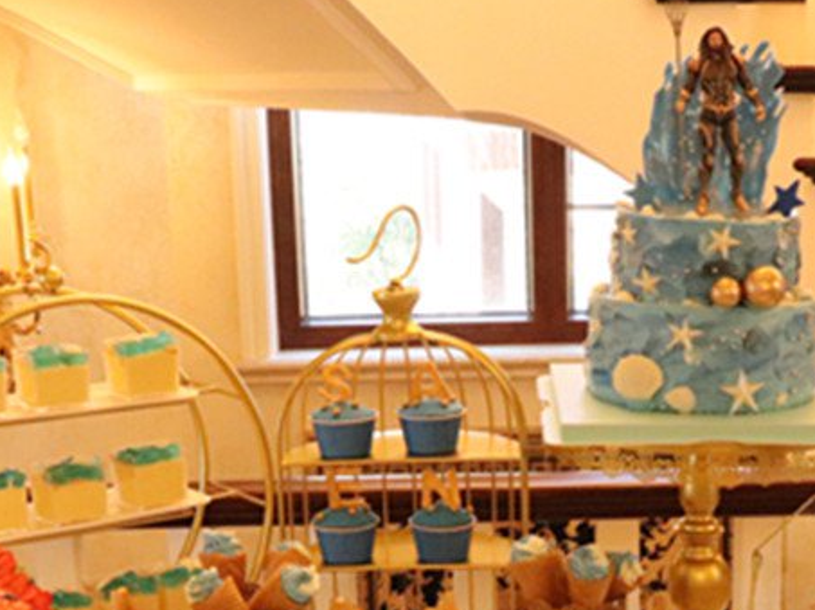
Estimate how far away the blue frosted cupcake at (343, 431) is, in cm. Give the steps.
Opposite edges: (312, 431), (375, 431)
Real size ≈ 7.4 cm
Apparent size = 375 - 312 = 63 px
Focal length ≈ 1890 px
Distance from the camera = focal length · real size / apparent size = 1890 · 7.4 / 63 = 222.0 cm
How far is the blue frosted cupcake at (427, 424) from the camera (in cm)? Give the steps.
Opposite edges: (398, 419), (463, 419)
Real size ≈ 7.6 cm
Apparent size = 463 - 398 = 65 px
Distance from the camera = focal length · real size / apparent size = 1890 · 7.6 / 65 = 221.0 cm
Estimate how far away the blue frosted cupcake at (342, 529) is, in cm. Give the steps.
Opposite edges: (346, 500), (346, 568)
Real size ≈ 7.8 cm
Apparent size = 568 - 500 = 68 px
Distance from the camera = focal length · real size / apparent size = 1890 · 7.8 / 68 = 216.8 cm
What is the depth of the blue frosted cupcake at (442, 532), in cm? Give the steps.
Opposite edges: (441, 499), (441, 566)
Real size ≈ 7.8 cm
Apparent size = 566 - 499 = 67 px
Distance from the camera = focal length · real size / apparent size = 1890 · 7.8 / 67 = 220.0 cm
